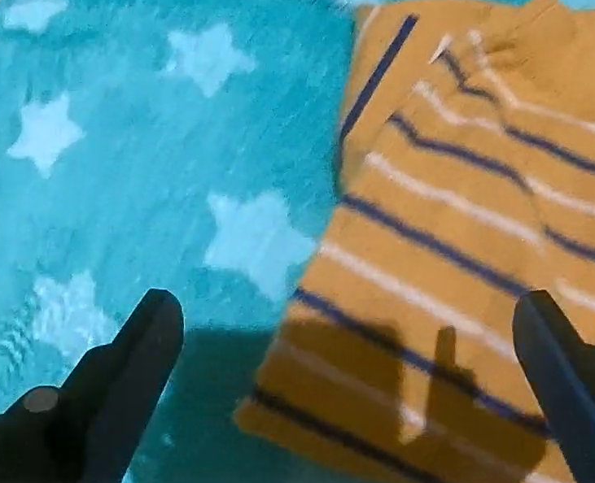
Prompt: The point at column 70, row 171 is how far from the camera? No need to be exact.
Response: 269 mm.

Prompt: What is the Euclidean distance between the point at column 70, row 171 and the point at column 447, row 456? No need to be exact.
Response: 243 mm.

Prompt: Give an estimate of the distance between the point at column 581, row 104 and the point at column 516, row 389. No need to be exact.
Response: 154 mm.

